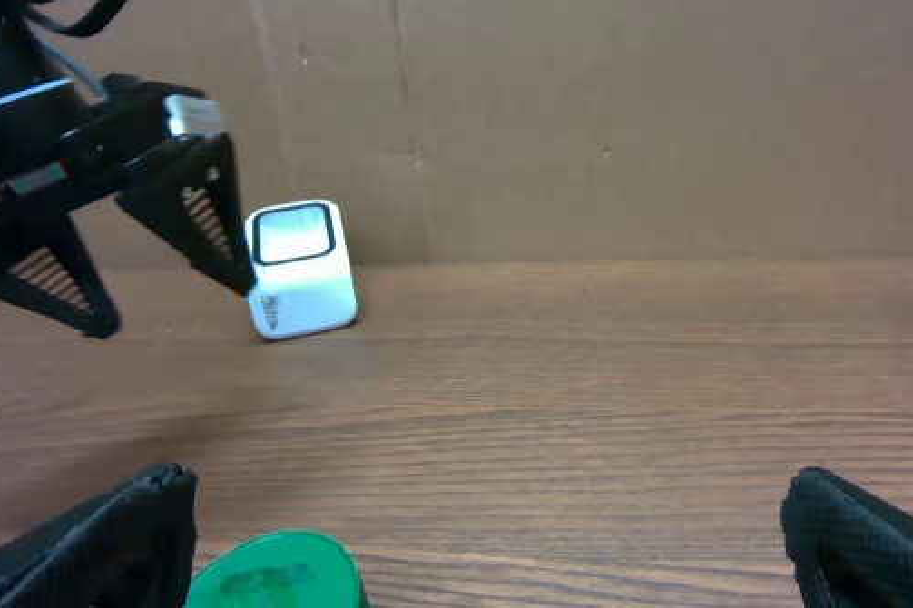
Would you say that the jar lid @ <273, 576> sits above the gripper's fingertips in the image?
no
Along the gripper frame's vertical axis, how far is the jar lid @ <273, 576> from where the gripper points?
10.9cm down
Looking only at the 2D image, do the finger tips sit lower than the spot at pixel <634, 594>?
no
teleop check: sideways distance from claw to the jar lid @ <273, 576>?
8.2cm left
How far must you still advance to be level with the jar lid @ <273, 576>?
7.1cm
